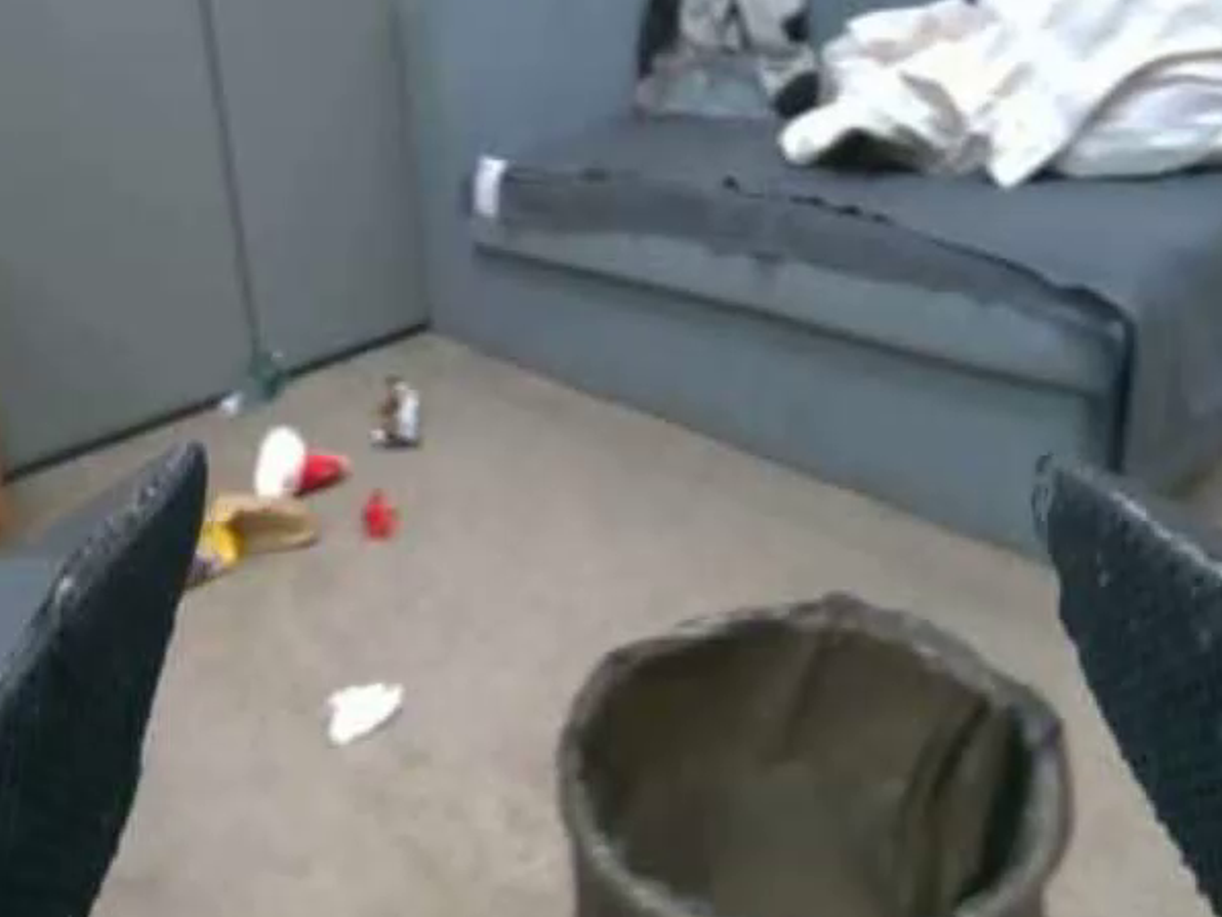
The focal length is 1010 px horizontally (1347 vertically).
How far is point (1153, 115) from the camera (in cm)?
123.9
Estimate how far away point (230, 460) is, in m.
1.72
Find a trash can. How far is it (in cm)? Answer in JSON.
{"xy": [815, 901], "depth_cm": 64.2}
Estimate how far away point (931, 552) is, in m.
1.23
